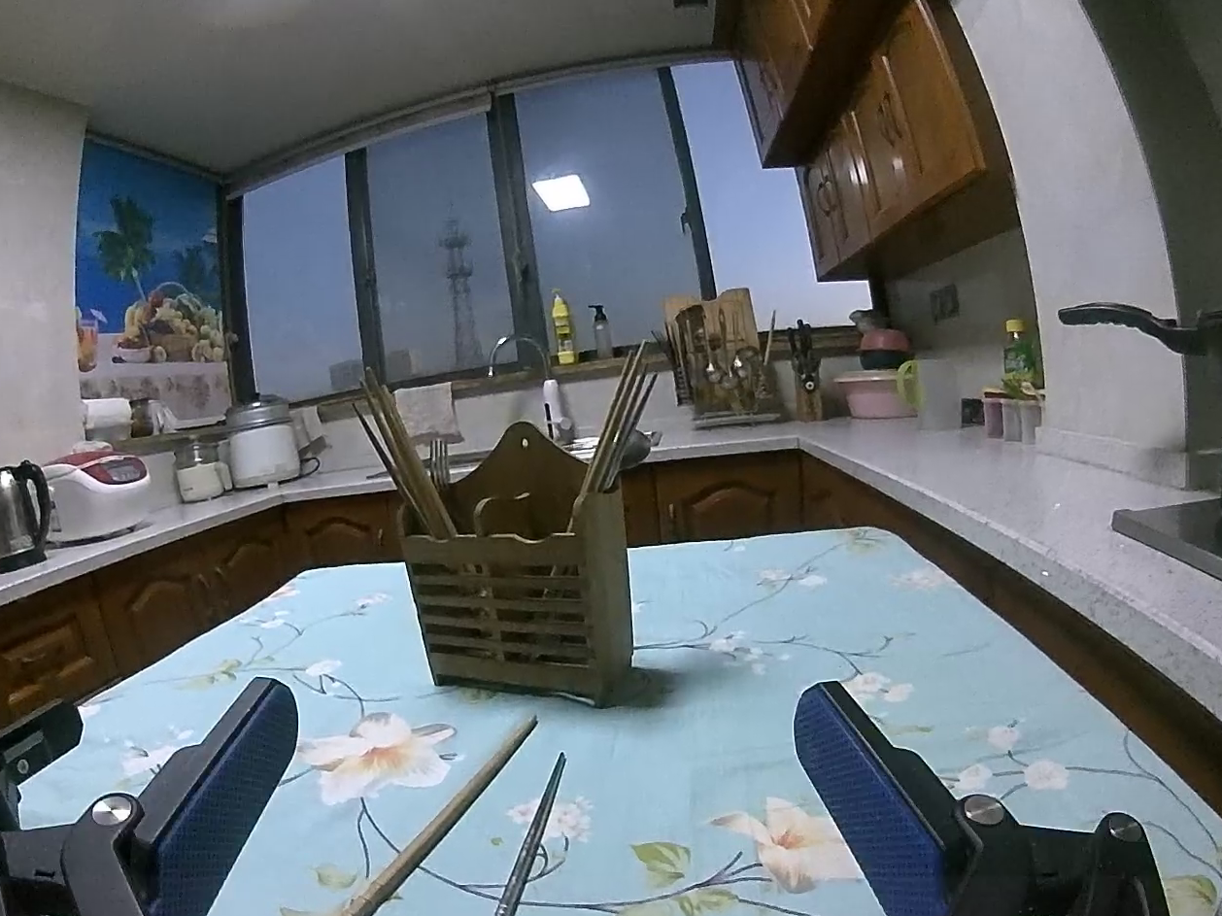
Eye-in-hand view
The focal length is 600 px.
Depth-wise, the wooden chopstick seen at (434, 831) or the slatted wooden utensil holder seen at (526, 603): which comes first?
the wooden chopstick
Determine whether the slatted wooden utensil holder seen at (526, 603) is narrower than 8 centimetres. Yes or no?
no
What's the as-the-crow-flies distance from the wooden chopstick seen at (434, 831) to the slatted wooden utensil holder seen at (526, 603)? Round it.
roughly 16 centimetres
